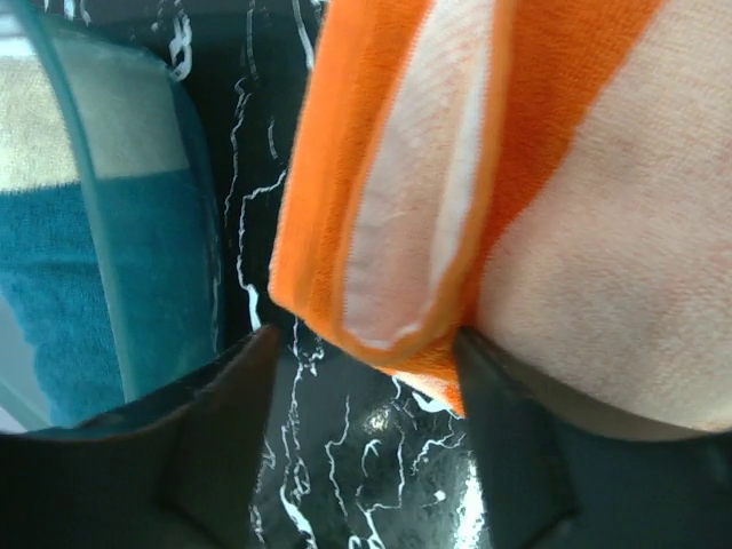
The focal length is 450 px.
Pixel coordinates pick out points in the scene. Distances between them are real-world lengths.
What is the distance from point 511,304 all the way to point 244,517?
0.10 meters

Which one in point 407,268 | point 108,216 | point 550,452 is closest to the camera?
point 550,452

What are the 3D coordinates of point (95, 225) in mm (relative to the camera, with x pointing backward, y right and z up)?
(-155, -96, 19)

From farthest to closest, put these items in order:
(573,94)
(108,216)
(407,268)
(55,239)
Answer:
(55,239), (108,216), (407,268), (573,94)

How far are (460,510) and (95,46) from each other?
24.0 cm

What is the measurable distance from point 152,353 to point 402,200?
5.01 inches

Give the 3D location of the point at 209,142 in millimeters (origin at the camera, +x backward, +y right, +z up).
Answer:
(-223, -81, 69)

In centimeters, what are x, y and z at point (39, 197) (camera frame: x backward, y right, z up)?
(-17.6, -13.2, 3.3)

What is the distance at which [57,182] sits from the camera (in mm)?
175

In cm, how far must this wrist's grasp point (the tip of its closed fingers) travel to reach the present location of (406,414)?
6.8

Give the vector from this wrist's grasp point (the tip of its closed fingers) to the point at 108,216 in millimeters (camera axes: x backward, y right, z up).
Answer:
(-8, -91, 42)

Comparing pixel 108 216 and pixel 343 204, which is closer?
pixel 343 204

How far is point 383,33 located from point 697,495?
12.0 centimetres

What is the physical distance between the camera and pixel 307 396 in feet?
0.78

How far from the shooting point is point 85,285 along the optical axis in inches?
7.55

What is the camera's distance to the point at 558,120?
0.12 meters

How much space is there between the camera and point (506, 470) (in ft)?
0.32

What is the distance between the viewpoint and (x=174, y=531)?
0.07m

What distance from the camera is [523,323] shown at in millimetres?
136

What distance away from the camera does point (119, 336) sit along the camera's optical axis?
17.1 cm

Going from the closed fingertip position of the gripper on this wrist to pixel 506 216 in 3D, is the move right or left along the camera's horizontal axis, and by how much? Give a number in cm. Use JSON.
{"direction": "right", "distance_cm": 4.1}

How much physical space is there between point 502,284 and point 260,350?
75mm

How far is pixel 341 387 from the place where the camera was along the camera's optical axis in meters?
0.22

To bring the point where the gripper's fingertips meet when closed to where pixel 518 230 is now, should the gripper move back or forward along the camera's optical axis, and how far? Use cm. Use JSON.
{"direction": "back", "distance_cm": 1.9}

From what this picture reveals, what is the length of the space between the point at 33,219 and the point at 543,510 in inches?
8.10

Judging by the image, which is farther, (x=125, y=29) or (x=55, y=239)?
(x=125, y=29)

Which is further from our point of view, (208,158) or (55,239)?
(208,158)
